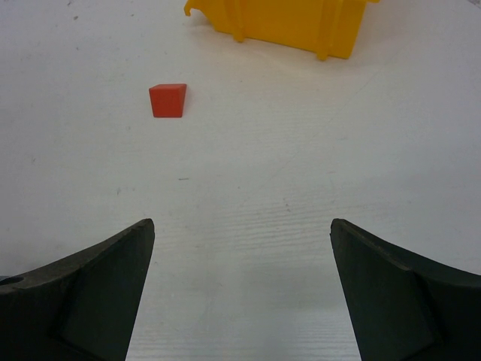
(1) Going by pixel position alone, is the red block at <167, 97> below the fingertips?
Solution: no
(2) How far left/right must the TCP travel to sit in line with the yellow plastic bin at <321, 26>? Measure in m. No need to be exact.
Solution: right by 0.07 m
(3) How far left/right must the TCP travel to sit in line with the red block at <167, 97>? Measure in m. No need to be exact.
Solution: left by 0.07 m
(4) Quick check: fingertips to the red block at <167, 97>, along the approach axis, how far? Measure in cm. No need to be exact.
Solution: 16 cm
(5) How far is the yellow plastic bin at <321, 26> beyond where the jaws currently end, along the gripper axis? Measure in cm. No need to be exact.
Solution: 19 cm
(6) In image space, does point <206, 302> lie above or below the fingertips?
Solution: below
